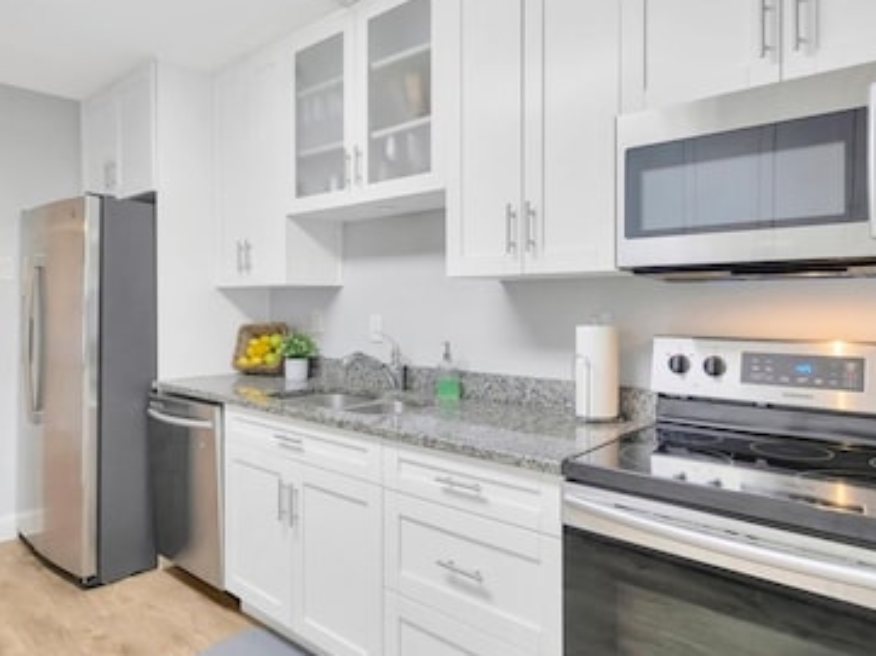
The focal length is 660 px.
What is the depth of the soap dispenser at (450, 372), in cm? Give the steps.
Endpoints: (448, 341), (448, 403)
True size ≈ 23.5 cm
Size in the image = 403 − 341 = 62 px
Depth = focal length × true size ÷ size in the image = 660 × 23.5 ÷ 62 = 250.2 cm
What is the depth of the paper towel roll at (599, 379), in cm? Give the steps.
Endpoints: (596, 323), (596, 422)
True size ≈ 29.6 cm
Size in the image = 422 − 323 = 99 px
Depth = focal length × true size ÷ size in the image = 660 × 29.6 ÷ 99 = 197.3 cm
